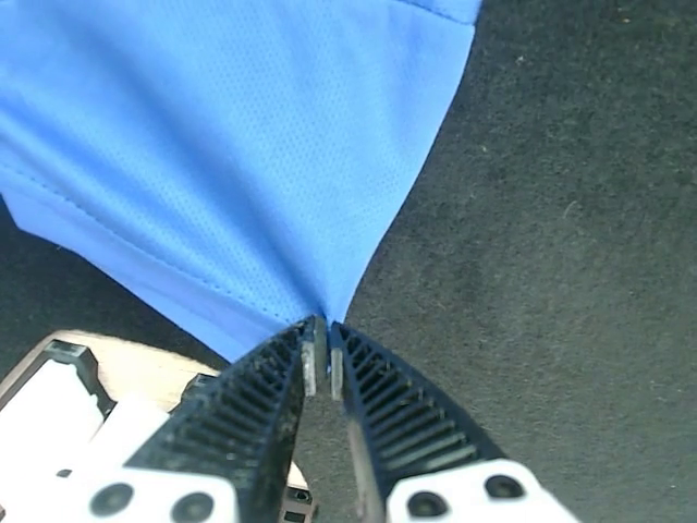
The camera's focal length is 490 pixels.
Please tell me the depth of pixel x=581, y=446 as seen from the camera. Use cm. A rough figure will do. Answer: 19 cm.
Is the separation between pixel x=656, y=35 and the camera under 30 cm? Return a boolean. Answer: True
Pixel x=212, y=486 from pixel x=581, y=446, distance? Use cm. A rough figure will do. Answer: 16 cm.
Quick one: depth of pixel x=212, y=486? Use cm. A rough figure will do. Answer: 7 cm.
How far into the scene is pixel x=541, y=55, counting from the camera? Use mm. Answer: 133 mm.
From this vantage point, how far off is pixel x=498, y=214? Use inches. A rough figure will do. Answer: 6 in.
